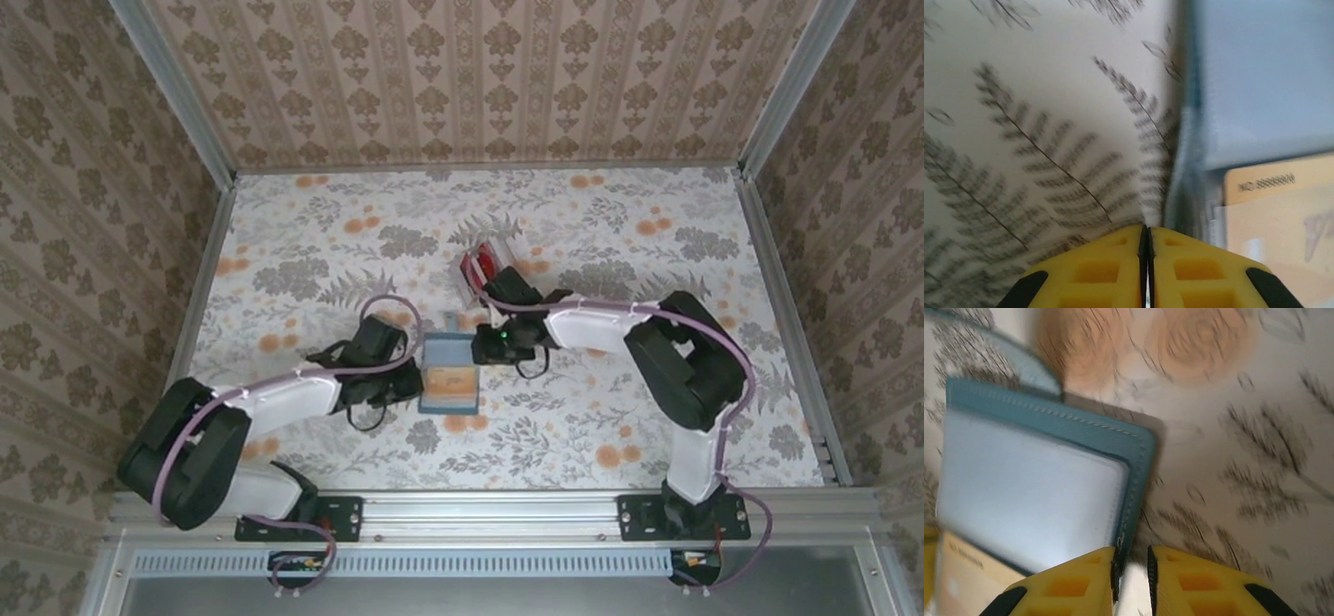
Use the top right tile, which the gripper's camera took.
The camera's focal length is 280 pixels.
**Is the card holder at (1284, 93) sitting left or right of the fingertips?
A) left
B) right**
B)

